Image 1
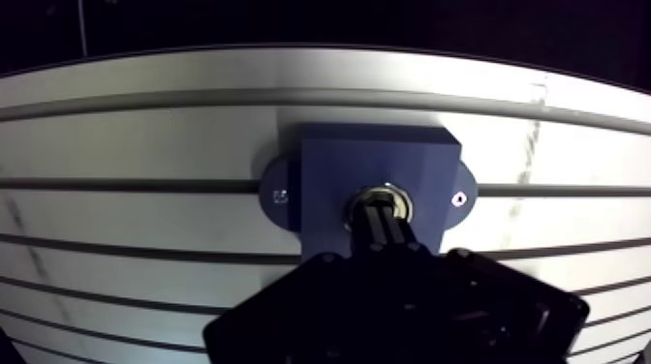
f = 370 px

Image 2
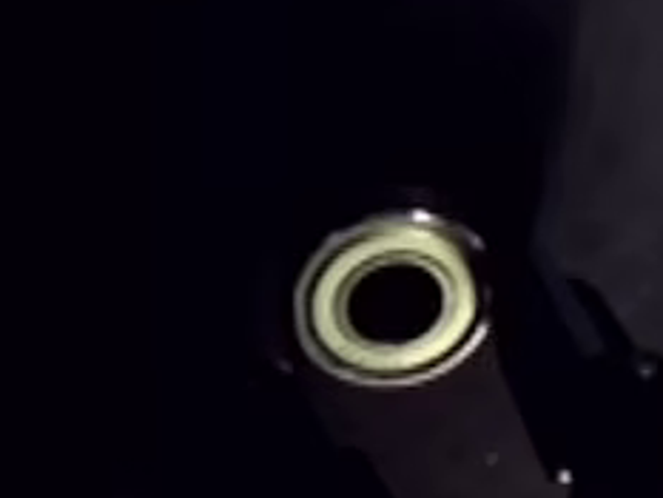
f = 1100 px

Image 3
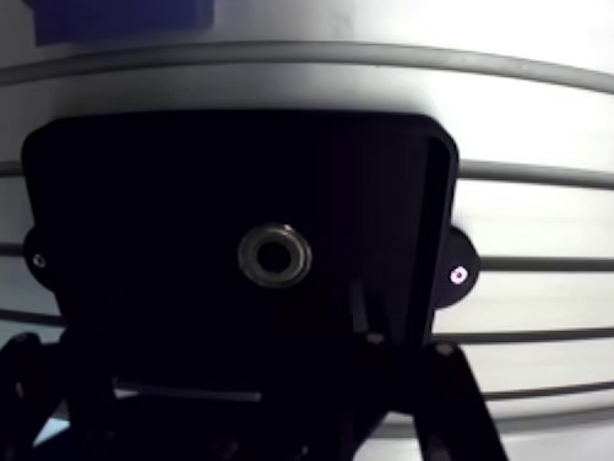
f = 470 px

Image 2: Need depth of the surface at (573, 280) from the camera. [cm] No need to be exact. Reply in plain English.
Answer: Roughly 17 cm.
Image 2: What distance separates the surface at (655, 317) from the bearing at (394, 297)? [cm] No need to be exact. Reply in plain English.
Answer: I get 5 cm.
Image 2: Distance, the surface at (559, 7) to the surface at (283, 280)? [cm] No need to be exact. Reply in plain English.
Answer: I get 6 cm.
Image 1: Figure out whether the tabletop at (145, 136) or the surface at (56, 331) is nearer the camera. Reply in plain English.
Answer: Closer: the tabletop at (145, 136)
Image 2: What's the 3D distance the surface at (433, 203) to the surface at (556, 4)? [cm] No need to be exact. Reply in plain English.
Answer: Around 4 cm, point to point.
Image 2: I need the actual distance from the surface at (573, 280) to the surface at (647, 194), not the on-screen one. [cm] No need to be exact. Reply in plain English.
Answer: I get 2 cm.
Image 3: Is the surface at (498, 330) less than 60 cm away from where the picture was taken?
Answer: Yes.
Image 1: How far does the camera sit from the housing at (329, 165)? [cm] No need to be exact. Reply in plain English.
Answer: The camera is 17 cm from the housing at (329, 165).
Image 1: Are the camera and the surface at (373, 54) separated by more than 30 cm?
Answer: No.
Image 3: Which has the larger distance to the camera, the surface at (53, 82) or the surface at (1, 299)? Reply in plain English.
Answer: The surface at (1, 299) is the farther one.
